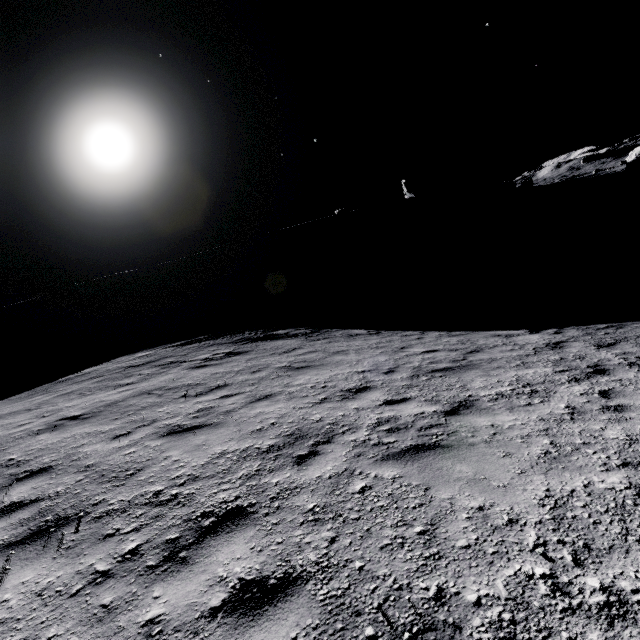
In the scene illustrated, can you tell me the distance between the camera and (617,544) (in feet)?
8.01

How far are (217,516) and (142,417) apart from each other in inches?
190

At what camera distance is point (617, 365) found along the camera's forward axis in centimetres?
645

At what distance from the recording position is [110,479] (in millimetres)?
4645

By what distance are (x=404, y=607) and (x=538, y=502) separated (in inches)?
66.3

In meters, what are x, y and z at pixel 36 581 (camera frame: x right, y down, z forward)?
(-2.60, 2.40, 2.93)

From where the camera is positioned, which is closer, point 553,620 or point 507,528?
point 553,620

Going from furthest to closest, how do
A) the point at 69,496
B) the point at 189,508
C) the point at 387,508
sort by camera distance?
the point at 69,496
the point at 189,508
the point at 387,508

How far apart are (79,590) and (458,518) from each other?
11.1 ft

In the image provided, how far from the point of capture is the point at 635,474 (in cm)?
319

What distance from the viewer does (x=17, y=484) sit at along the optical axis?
16.3ft

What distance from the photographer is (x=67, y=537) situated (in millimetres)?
3508

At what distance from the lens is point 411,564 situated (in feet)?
8.30

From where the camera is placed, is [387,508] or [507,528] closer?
[507,528]

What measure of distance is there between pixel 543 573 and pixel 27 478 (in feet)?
22.7

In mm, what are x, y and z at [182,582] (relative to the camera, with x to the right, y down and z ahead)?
(-1148, 2192, 2672)

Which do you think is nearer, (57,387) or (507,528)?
(507,528)

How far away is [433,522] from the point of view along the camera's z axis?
2926 millimetres

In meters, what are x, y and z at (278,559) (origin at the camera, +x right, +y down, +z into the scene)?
(-0.36, 2.07, 2.76)

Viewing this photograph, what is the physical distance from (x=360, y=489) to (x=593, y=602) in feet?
6.53

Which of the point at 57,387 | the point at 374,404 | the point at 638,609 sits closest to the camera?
the point at 638,609

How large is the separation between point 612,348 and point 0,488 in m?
12.4

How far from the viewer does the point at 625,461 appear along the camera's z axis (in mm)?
3412
